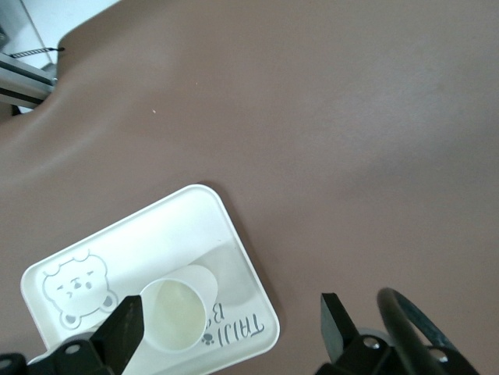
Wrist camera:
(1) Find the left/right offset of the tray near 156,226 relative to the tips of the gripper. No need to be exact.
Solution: Looks like 4 in to the left.
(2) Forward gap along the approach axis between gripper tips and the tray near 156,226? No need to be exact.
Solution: 9 in more.
